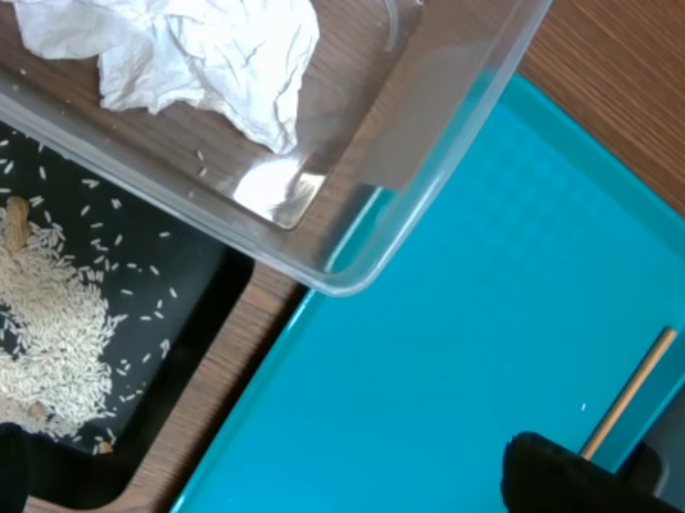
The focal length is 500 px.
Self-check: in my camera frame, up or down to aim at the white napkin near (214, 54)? up
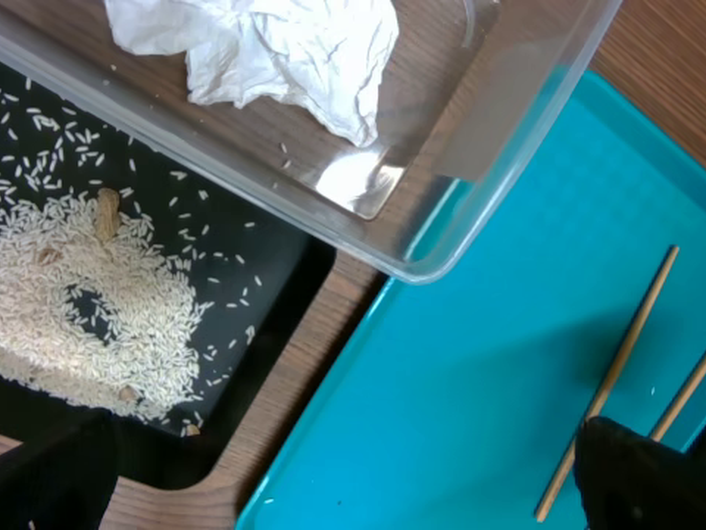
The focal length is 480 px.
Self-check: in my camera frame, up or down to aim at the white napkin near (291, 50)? up
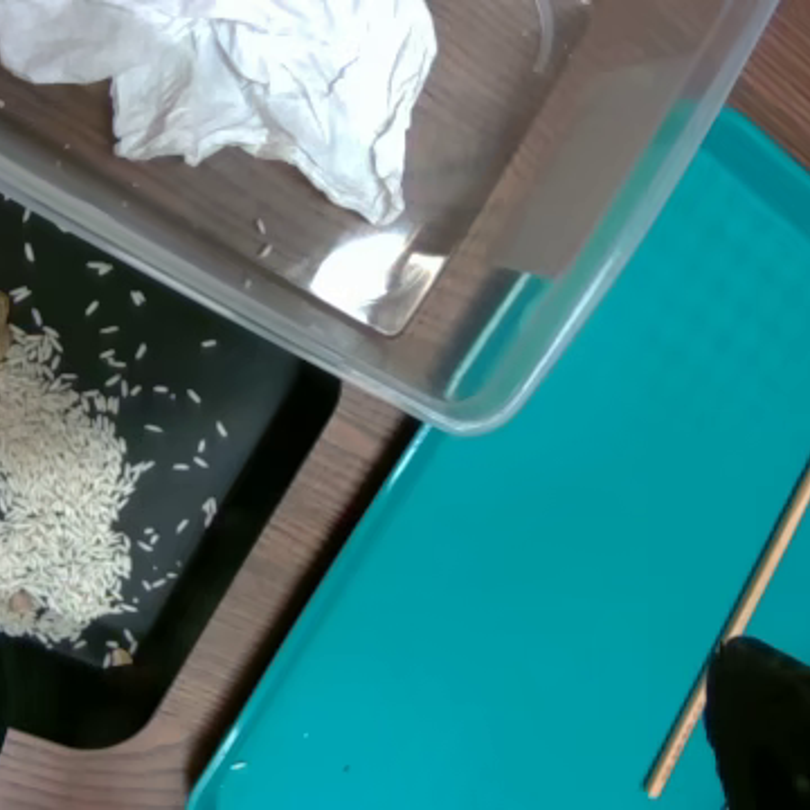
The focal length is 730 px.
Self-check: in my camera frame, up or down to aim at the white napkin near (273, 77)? up
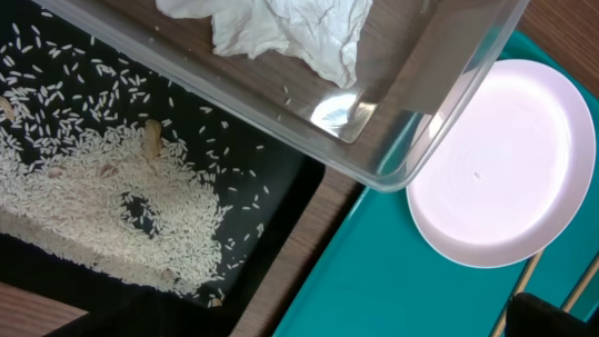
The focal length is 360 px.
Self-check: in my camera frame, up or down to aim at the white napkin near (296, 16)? up
